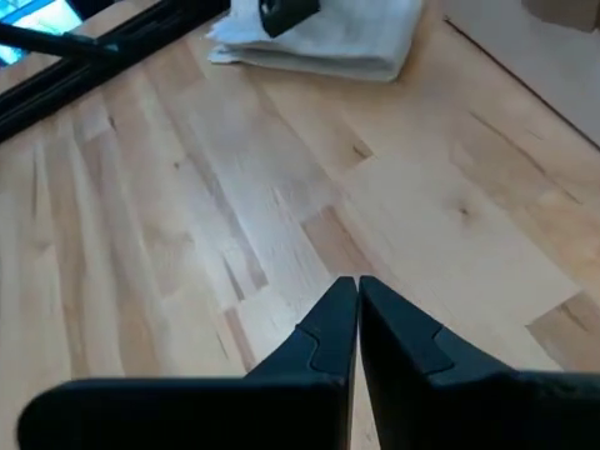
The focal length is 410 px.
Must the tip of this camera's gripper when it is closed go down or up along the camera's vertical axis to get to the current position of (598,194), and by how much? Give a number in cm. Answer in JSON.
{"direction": "up", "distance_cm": 4.0}

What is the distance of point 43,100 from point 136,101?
139 mm

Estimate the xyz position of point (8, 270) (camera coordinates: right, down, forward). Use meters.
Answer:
(-0.293, 0.046, 0.419)

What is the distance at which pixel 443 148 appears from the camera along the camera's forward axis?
0.33 meters

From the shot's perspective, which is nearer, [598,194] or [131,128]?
[598,194]

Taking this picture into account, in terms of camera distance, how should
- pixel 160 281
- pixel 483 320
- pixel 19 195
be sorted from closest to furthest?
pixel 483 320
pixel 160 281
pixel 19 195

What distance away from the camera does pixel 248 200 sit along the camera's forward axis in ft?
1.20

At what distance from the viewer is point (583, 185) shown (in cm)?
27.6

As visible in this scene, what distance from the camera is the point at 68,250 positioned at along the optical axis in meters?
0.41

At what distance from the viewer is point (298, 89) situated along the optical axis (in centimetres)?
42.2

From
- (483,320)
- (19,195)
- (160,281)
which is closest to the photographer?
(483,320)

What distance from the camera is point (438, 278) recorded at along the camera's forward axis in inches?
10.88

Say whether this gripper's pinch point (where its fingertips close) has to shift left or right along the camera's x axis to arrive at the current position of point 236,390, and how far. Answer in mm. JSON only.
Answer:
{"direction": "left", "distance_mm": 22}

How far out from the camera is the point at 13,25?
18.84 inches

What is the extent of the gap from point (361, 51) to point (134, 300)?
31.0 cm

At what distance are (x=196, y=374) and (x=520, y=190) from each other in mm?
274

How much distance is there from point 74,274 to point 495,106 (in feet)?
1.34

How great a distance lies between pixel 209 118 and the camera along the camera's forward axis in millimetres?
443

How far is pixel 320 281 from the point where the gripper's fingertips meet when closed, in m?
0.20

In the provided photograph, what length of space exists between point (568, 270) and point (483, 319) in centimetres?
6.4

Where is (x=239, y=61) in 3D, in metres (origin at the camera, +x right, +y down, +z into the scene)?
(-0.071, -0.193, 0.480)

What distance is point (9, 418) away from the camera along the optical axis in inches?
12.98

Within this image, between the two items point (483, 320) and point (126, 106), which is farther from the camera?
point (126, 106)

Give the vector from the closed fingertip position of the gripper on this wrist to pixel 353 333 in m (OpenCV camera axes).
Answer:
(-0.007, 0.000, -0.038)

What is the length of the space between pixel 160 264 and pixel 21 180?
261mm

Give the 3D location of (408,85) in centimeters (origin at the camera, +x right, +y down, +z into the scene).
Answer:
(10.3, -13.2, 37.7)
